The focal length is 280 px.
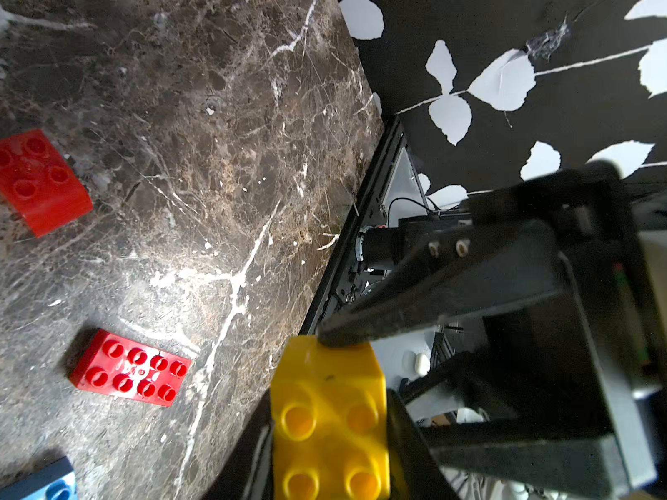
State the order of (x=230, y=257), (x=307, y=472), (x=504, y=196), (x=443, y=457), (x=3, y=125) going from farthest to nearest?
(x=230, y=257) > (x=3, y=125) > (x=504, y=196) > (x=443, y=457) > (x=307, y=472)

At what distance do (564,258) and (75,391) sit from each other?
0.263 metres

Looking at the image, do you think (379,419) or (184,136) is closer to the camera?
(379,419)

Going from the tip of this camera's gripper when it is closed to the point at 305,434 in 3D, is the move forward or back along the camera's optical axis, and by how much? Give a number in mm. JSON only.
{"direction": "back", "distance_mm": 25}

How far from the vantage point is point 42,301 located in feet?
0.533

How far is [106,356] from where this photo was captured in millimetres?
174

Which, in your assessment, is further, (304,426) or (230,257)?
(230,257)

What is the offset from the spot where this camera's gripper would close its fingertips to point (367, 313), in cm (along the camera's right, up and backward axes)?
(1.5, 2.7, -0.2)

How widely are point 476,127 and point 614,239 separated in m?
0.592

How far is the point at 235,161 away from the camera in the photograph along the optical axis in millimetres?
273

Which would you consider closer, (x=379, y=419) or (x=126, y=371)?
(x=379, y=419)

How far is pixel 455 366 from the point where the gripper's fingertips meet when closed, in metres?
0.072

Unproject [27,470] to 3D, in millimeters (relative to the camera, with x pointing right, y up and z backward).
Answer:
(-177, -119, -158)

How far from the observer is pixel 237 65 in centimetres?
27.6

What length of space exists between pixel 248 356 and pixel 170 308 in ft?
0.315

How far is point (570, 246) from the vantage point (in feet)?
0.287

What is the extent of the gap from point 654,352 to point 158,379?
25.4cm

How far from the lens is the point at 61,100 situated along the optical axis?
16.9 cm

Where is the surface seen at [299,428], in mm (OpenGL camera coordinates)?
(-9, -42, -72)

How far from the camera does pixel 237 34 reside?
276 mm

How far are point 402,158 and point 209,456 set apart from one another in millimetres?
584

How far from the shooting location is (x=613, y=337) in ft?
0.282

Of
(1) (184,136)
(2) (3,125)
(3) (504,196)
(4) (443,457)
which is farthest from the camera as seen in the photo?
(1) (184,136)

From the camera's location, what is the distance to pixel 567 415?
0.094 m

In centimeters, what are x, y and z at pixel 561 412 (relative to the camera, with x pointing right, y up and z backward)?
(7.4, -4.9, -9.5)

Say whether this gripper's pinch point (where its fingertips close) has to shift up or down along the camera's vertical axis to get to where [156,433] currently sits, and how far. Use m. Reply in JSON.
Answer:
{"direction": "down", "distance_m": 0.085}
